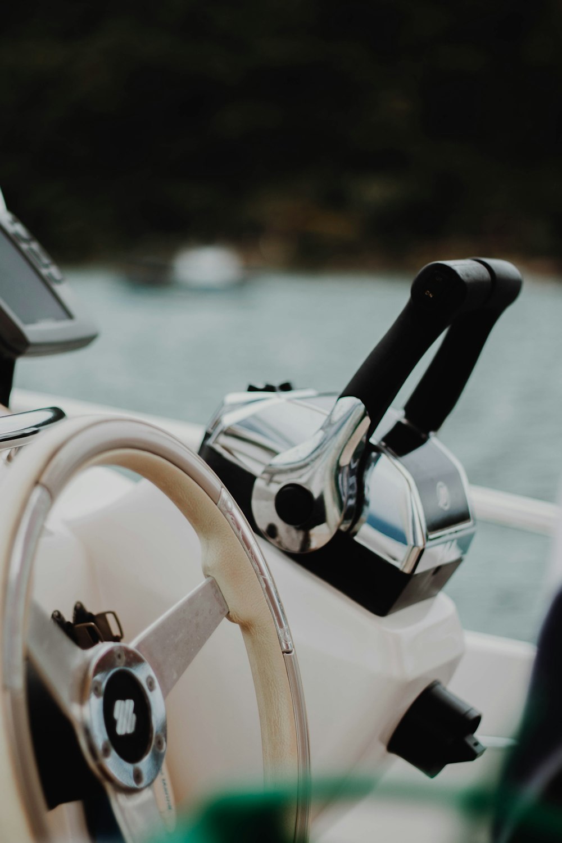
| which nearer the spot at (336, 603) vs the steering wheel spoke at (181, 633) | steering wheel spoke at (181, 633) |
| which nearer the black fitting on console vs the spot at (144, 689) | spot at (144, 689) |
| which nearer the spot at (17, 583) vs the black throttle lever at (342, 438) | spot at (17, 583) |
